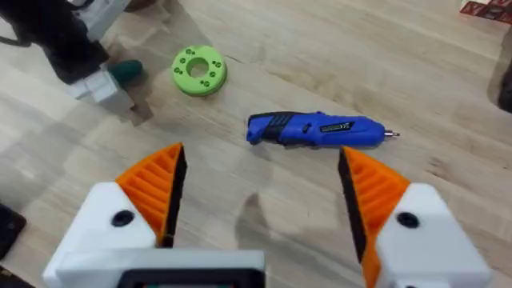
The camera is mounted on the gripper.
Question: depth from camera for the blue cylindrical powered screwdriver
Answer: From where the picture was taken, the blue cylindrical powered screwdriver is about 431 millimeters away.

Question: With the gripper opened to 24 millimeters, will the blue cylindrical powered screwdriver fit between the fingers? True or false?
Answer: false

Question: How big is the blue cylindrical powered screwdriver along its longest side?
Answer: Along its longest axis, the blue cylindrical powered screwdriver measures 218 millimeters.

